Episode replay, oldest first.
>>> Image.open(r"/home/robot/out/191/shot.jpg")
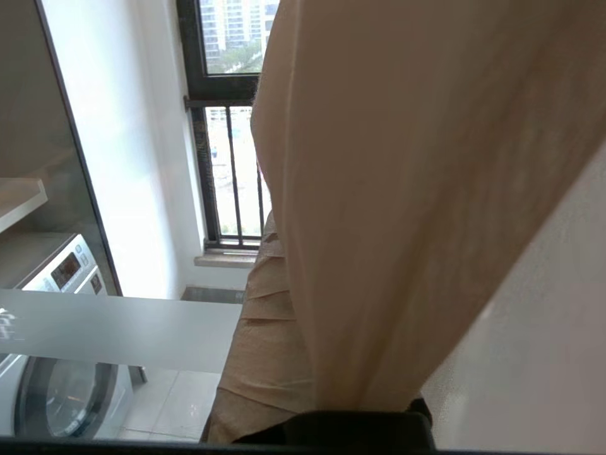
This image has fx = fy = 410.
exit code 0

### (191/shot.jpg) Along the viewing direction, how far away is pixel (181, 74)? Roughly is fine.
1.6 metres

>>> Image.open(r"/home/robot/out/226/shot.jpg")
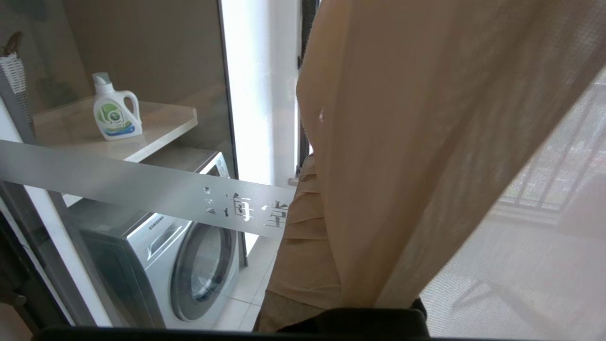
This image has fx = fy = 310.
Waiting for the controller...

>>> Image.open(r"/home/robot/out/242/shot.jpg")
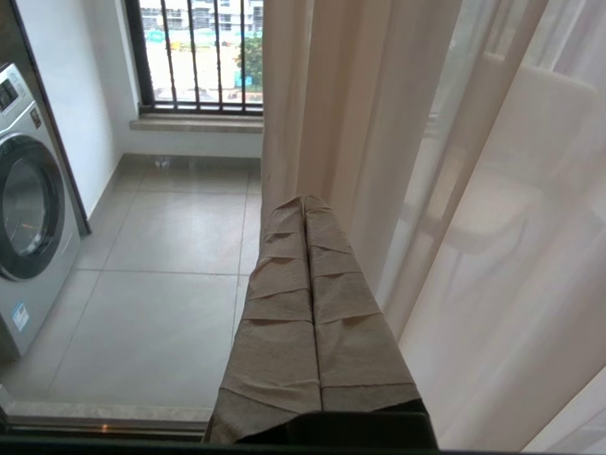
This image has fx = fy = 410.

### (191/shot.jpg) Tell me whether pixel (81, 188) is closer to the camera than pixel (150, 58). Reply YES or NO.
YES

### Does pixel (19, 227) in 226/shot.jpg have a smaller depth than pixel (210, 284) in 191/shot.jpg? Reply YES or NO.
YES

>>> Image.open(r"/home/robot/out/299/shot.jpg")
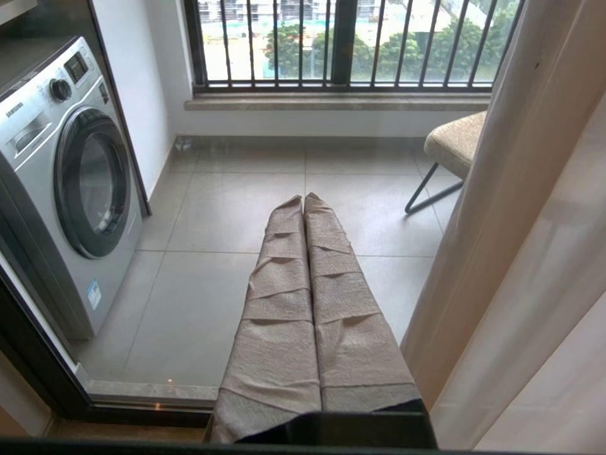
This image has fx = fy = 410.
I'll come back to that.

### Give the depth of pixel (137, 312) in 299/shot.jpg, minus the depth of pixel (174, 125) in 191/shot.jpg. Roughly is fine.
-0.3 metres

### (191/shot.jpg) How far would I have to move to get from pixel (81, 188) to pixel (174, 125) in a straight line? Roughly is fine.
0.5 metres

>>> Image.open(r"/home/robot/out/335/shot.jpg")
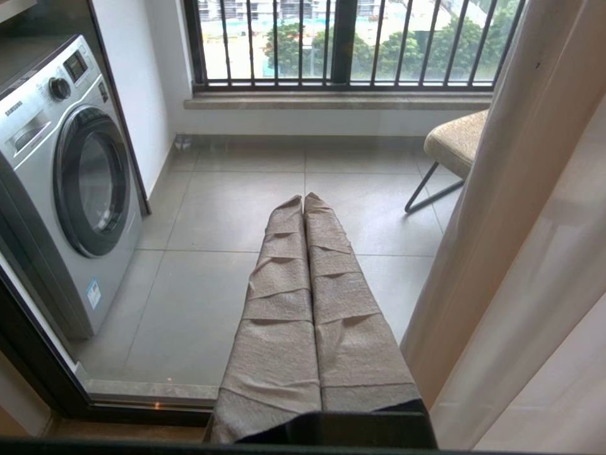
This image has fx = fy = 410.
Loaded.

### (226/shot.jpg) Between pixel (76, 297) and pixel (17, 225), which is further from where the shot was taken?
pixel (76, 297)

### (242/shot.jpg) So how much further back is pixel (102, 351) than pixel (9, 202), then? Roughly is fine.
0.2 metres

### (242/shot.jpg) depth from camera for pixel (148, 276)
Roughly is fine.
1.6 metres

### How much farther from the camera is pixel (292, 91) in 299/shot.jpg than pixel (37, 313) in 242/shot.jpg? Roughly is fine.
0.6 metres

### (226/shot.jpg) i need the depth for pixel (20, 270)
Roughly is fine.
0.5 metres

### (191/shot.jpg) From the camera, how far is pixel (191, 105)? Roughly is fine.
1.7 metres

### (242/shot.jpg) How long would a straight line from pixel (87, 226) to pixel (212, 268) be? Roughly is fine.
0.6 metres

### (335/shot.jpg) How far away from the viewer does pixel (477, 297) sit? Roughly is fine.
0.5 metres

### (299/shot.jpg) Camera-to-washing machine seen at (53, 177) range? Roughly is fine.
1.0 metres

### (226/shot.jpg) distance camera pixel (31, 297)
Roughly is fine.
0.6 metres

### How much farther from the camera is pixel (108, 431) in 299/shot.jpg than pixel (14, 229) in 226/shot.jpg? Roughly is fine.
0.6 metres

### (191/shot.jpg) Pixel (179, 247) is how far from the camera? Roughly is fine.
1.9 metres

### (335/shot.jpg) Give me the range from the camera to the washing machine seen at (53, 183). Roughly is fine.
1.0 metres

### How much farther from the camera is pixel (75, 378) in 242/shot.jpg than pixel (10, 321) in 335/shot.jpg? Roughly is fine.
0.5 metres

